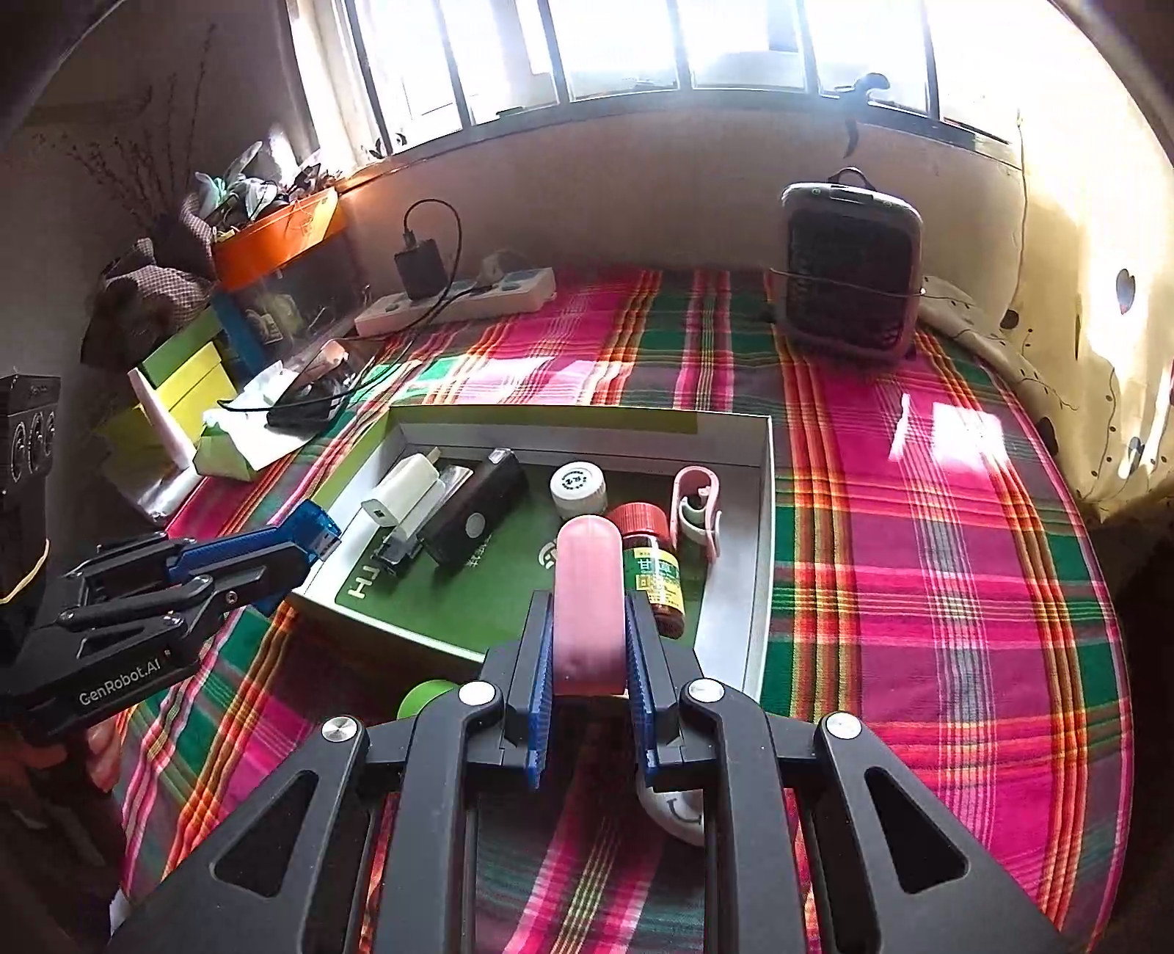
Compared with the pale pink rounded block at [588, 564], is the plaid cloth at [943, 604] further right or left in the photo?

right

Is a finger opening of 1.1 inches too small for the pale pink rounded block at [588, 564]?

No

